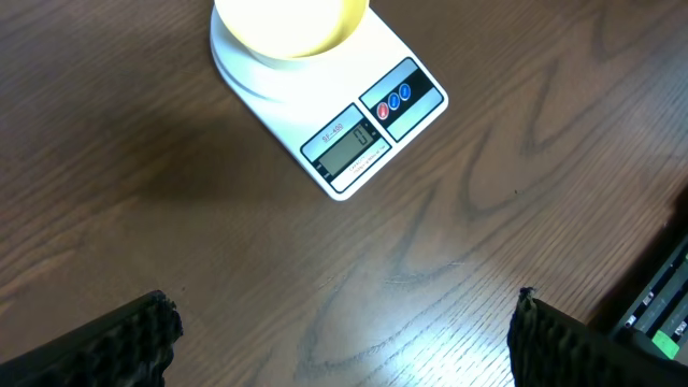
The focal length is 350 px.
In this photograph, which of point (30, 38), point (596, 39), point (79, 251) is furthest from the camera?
point (596, 39)

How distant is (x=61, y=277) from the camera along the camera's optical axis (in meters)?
0.298

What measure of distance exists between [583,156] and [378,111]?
0.220 metres

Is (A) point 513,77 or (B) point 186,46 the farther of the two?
(A) point 513,77

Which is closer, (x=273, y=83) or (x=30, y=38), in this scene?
(x=273, y=83)

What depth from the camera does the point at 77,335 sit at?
67mm

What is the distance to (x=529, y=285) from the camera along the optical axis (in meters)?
0.332

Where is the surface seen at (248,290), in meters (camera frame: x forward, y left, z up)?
(0.310, 0.087, -0.087)

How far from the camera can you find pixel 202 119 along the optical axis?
329mm

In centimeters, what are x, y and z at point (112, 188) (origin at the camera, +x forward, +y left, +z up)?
(31.3, 21.2, 0.4)

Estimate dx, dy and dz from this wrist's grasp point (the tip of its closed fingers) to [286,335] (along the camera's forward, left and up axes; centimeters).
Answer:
(21.2, 5.2, -9.2)

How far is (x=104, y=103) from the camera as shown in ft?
1.061

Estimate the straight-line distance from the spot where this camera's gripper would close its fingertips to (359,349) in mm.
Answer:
240

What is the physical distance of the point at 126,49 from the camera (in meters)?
0.333

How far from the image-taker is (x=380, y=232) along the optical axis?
1.075ft

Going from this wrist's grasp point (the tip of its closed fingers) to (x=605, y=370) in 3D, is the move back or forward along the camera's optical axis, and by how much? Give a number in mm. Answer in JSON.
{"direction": "back", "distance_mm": 31}

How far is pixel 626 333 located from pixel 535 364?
32.6 centimetres

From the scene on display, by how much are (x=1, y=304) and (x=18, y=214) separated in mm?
76

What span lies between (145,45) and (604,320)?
51.7 centimetres

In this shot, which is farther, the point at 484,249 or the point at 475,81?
the point at 475,81

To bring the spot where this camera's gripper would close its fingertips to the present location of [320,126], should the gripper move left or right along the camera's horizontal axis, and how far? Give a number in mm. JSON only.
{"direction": "left", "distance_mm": 23}

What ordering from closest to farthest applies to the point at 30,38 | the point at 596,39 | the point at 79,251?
1. the point at 79,251
2. the point at 30,38
3. the point at 596,39

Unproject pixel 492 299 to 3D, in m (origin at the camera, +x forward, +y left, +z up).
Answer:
(0.327, -0.137, -0.100)

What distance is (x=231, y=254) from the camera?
12.34 inches

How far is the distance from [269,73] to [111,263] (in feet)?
0.710

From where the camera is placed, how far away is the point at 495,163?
0.348m

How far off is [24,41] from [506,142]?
0.475 meters
